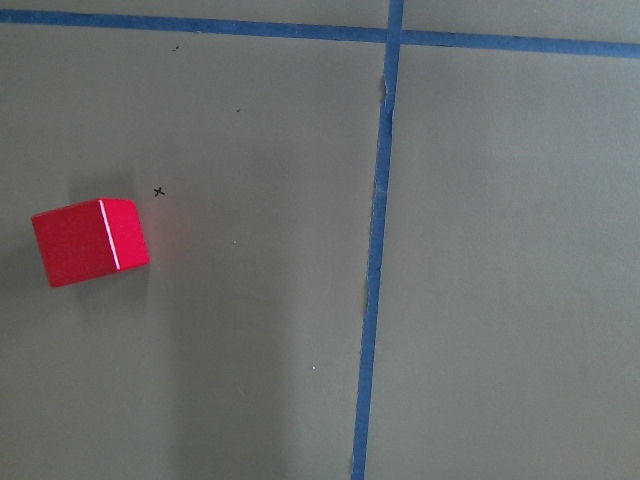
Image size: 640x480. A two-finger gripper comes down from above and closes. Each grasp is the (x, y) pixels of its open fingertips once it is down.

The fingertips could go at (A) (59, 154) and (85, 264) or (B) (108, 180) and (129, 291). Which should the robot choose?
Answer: B

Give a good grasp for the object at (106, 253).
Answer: [[92, 184], [109, 296]]

